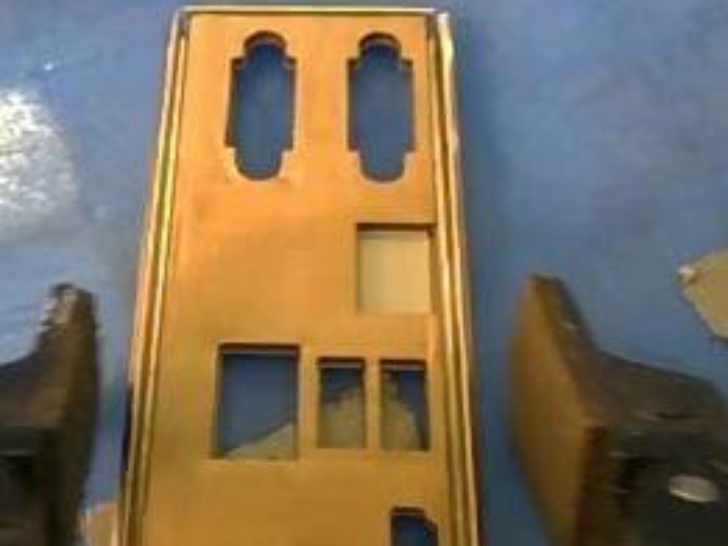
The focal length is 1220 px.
**Please tell me the depth of point (324, 327) as seen from the camera. (in m)**
0.181 m

**Are the camera and point (168, 168) separated by more than 0.12 m?**
yes

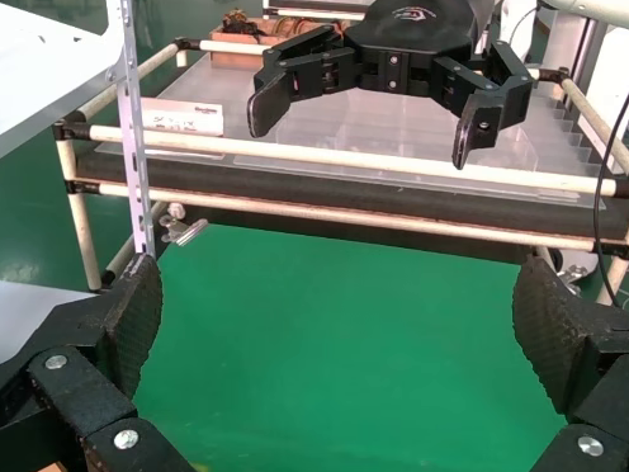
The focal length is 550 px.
**Please tell me the depth of point (79, 127) as seen from the camera. (in m)**
1.039 m

**Are the camera and point (537, 137) separated by more than 0.71 m?**
yes

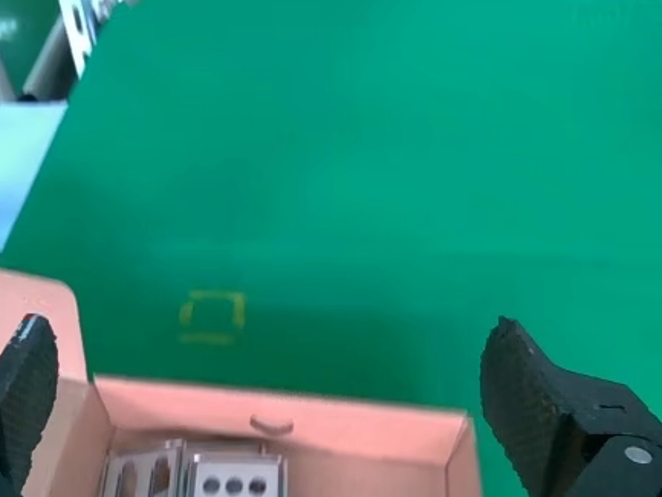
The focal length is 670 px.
**Please tell me the depth of point (309, 201) as seen from the camera. (in m)**
0.451 m

**Are the camera and point (415, 194) separated by more than 0.26 m?**
yes

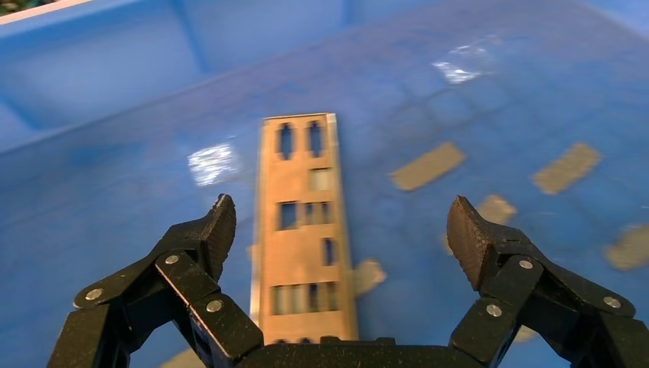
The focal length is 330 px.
**Please tell me the depth of point (108, 241) as seen from the camera. (in m)**
0.207 m

**Are the camera and point (508, 64) separated by more than 0.1 m?**
yes

